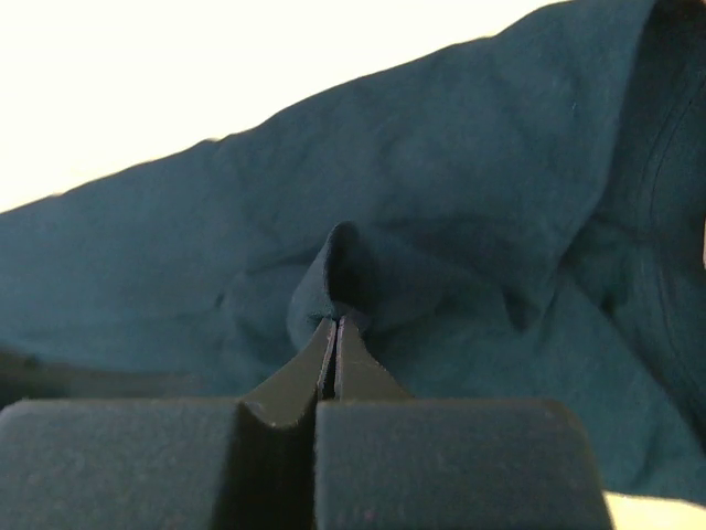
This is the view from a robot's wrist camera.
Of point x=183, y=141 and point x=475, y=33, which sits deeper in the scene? Point x=183, y=141.
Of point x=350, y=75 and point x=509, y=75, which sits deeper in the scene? Point x=350, y=75.
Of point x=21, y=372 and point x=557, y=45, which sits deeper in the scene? Point x=21, y=372.
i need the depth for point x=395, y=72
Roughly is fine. ~9 inches.
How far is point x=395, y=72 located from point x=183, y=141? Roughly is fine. ~6 inches.
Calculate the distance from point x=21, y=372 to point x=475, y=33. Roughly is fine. ~11 inches.
